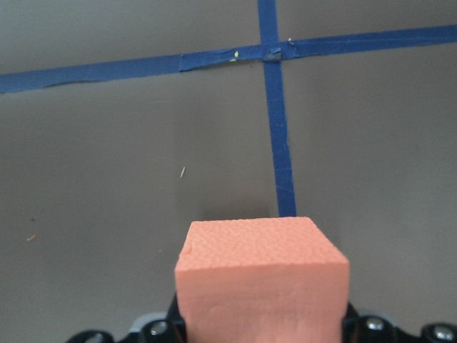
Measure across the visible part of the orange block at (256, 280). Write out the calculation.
Physical size ≈ 6.2 cm
Endpoints: (176, 280), (348, 280)
Size in the image = 348 - 176 = 172 px
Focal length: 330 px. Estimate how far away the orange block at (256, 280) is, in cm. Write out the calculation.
Depth = focal length * physical size / size in the image = 330 * 6.2 / 172 = 11.9 cm
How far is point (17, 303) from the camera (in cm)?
17.9
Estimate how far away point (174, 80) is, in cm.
17.8
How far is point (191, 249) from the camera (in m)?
0.126
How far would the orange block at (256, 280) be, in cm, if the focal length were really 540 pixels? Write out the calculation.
Depth = focal length * physical size / size in the image = 540 * 6.2 / 172 = 19.5 cm
